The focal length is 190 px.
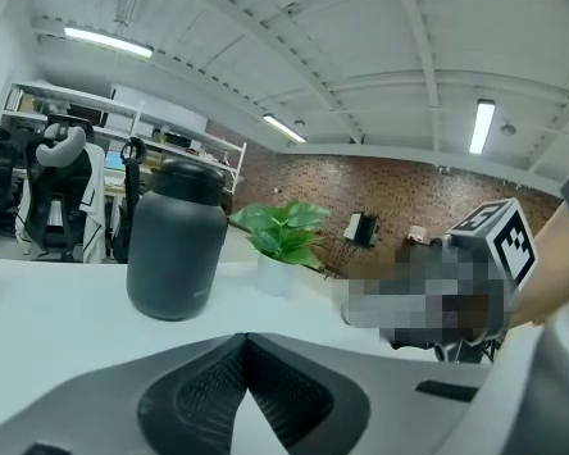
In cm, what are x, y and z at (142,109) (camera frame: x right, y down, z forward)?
(-194.3, -176.6, 207.1)

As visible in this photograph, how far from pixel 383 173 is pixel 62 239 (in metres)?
4.425

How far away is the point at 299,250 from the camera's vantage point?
0.417 meters

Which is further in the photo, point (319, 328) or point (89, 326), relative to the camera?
point (319, 328)

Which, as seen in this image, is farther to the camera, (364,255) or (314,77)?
(364,255)

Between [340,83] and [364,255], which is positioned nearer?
[340,83]

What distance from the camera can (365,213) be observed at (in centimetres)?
363.4

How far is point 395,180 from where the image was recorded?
11.275 ft

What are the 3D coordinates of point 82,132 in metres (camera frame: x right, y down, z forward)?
(-1.031, -0.536, 0.622)

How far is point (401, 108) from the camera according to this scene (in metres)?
2.453

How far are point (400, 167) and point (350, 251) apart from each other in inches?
71.51

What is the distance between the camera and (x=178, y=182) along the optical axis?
0.686ft

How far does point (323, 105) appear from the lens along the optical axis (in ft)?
10.103

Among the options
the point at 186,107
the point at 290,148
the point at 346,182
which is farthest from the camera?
the point at 290,148

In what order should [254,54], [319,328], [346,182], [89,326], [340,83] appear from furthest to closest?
[346,182], [340,83], [254,54], [319,328], [89,326]

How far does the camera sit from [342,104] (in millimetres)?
2936

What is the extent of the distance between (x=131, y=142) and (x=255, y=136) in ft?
11.768

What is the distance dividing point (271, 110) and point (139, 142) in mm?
3376

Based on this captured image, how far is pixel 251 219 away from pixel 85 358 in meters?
0.306

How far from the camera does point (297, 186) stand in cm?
440.1

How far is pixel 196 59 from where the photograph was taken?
2.199 metres

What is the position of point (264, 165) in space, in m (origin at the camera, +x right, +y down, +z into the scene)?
(-0.479, -1.600, 4.905)

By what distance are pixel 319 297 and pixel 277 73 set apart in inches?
122.95
